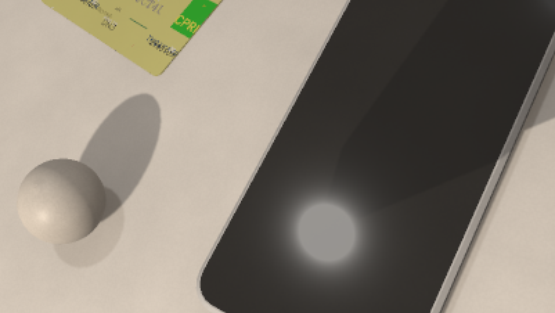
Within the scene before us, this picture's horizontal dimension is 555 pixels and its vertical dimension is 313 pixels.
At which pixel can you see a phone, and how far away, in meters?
[386,164], 0.187 meters

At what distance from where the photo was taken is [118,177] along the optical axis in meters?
0.224

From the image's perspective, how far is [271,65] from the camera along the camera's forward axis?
0.224 meters

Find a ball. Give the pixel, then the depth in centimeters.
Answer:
[61,201], 19.4 centimeters

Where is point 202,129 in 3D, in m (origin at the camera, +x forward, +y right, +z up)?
(0.221, -0.028, 0.010)

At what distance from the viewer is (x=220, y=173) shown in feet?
0.695

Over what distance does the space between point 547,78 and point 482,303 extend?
0.074 metres

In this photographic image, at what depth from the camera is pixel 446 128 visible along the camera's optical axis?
0.186 m

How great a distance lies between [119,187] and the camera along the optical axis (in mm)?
222

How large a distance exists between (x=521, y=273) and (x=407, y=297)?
0.033 m

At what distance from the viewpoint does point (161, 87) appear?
23.5cm

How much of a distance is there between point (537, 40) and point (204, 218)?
0.122 metres

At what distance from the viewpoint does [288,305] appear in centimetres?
17.8

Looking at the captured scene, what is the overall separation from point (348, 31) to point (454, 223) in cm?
7.7

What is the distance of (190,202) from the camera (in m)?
0.211

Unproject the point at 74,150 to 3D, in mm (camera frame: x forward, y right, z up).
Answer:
(235, -81, 2)
